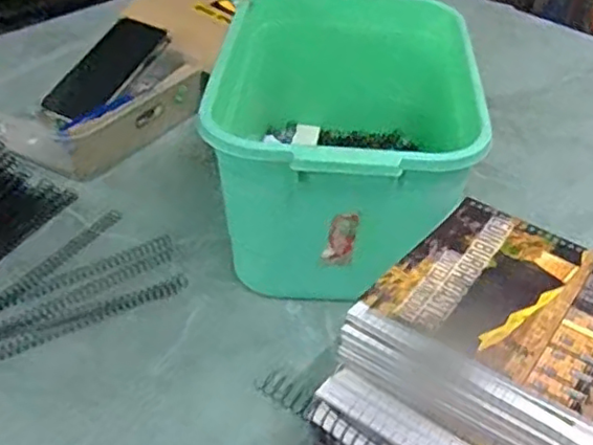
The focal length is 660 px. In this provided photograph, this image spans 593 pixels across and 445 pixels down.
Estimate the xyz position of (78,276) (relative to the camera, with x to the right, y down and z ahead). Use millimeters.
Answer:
(-203, 53, 667)

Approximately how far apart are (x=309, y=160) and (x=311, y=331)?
17.2 centimetres

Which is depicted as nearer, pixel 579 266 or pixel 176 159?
pixel 579 266

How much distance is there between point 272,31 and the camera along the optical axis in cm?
76.4

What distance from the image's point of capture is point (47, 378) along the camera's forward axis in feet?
1.934

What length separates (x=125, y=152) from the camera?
0.831 metres

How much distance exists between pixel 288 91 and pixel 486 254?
0.432 m

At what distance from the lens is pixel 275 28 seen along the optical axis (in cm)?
76.4

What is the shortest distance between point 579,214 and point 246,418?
0.471 meters

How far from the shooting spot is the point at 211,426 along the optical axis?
541 millimetres

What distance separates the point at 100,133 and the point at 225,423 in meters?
0.405

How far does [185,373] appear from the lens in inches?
23.05

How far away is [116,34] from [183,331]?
1.617 ft

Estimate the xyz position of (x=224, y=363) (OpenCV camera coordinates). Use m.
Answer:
(-0.060, 0.124, 0.587)

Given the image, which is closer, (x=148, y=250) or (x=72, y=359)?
(x=72, y=359)

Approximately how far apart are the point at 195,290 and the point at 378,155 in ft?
0.817

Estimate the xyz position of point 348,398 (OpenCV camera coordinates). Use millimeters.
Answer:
(28, 92, 340)

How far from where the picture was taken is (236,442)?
526 millimetres

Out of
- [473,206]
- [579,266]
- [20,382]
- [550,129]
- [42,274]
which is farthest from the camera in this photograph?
[550,129]

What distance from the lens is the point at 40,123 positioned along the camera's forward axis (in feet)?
2.878

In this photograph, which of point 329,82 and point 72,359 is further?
point 329,82

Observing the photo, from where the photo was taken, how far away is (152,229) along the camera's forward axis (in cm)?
72.3

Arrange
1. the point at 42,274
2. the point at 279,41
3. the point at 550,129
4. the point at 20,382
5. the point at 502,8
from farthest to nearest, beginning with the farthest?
1. the point at 502,8
2. the point at 550,129
3. the point at 279,41
4. the point at 42,274
5. the point at 20,382
